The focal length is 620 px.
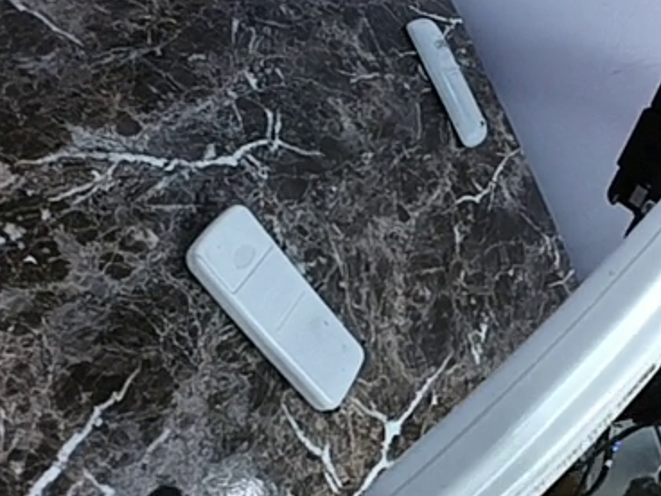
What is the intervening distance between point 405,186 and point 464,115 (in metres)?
0.139

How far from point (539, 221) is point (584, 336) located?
0.616 metres

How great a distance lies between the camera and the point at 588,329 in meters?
0.119

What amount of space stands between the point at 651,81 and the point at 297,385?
57.7 cm

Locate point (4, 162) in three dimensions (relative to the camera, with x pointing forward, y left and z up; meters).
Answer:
(0.281, 0.166, 0.039)

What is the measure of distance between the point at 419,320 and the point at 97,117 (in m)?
0.287

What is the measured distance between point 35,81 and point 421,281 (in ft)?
1.082

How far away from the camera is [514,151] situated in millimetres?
704

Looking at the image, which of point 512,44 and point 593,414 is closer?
point 593,414

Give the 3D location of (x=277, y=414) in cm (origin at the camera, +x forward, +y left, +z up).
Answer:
(36.3, 3.3, -10.0)

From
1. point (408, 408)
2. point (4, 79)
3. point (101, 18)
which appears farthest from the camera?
point (408, 408)

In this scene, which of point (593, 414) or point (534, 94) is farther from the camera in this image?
point (534, 94)

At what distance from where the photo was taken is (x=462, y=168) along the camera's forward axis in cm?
60.0

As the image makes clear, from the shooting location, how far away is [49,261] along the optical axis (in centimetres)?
28.8

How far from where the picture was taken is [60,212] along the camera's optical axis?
0.979 ft

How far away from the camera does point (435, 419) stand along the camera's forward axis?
46.5 centimetres

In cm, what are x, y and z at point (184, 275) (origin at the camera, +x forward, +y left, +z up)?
(34.5, 8.3, -1.6)

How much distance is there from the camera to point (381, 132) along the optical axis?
0.518 meters

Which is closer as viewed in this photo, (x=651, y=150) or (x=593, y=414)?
(x=593, y=414)

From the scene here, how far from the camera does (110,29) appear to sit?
0.346m

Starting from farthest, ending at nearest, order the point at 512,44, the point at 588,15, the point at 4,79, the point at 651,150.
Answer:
1. the point at 512,44
2. the point at 588,15
3. the point at 4,79
4. the point at 651,150

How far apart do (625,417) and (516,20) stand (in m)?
0.506

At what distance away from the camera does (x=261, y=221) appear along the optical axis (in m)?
0.397
